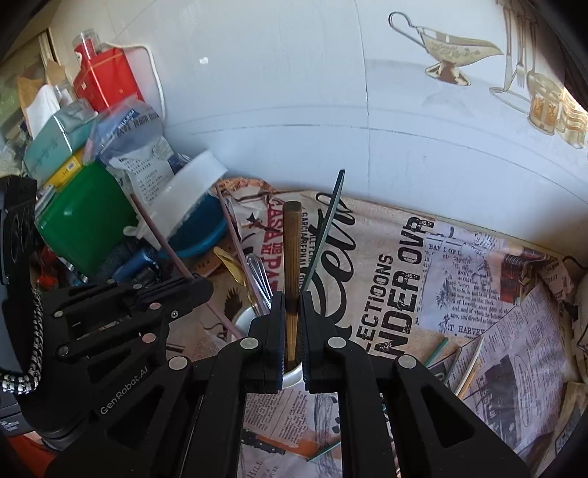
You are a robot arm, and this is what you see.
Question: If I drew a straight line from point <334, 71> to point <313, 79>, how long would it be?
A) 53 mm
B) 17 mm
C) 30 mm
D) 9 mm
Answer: C

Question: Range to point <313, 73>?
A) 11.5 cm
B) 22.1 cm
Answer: B

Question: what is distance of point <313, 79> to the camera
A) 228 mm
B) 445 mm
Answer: A

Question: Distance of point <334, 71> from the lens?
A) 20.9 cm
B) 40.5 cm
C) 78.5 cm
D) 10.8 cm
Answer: A

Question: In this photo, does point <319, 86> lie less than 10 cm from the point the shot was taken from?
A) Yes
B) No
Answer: B

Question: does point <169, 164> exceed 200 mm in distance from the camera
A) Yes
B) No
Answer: A

